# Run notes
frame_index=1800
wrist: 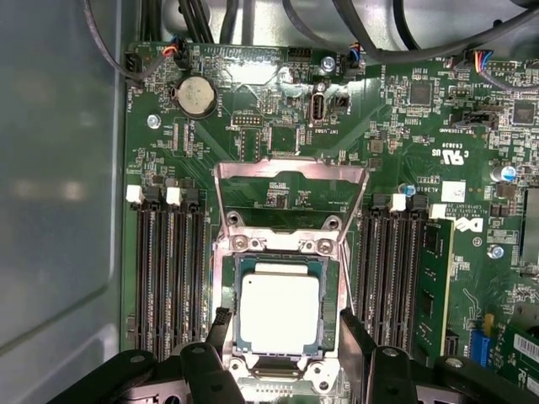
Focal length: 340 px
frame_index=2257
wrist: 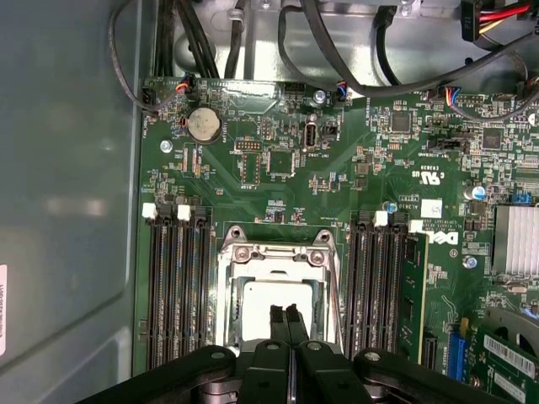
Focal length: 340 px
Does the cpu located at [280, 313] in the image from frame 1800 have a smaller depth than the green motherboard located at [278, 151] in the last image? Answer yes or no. Yes.
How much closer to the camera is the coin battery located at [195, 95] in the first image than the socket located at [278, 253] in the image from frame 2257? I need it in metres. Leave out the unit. 0.029
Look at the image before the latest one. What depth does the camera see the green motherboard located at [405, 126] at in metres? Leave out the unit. 0.185
